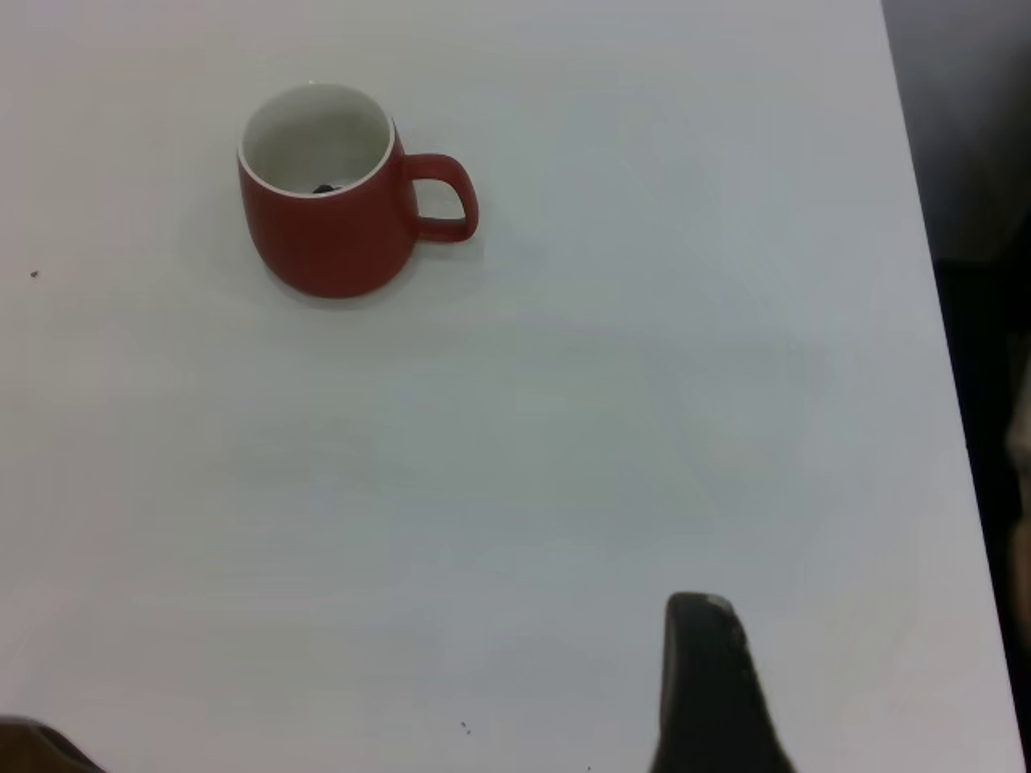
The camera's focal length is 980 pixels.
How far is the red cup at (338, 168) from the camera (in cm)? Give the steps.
Real size ≈ 11.1 cm
Edge pixels: (295, 89), (396, 274)
Size in the image = √((396 − 295)² + (274 − 89)²) = 211 px
Distance from the camera = focal length × real size / size in the image = 980 × 11.1 / 211 = 51.6 cm
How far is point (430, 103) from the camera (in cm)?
63.0
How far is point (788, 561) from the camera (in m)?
0.485
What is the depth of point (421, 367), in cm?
53.4
